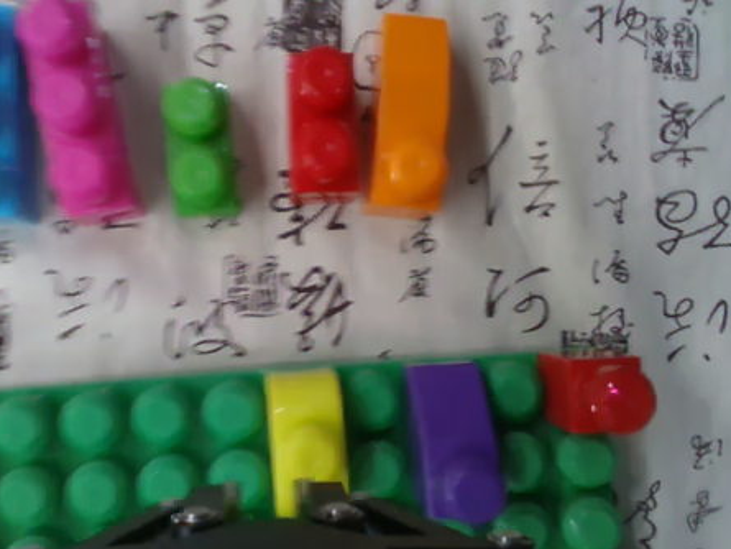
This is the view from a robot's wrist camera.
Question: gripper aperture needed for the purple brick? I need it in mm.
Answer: 35 millimetres

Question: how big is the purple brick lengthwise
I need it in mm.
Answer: 66 millimetres

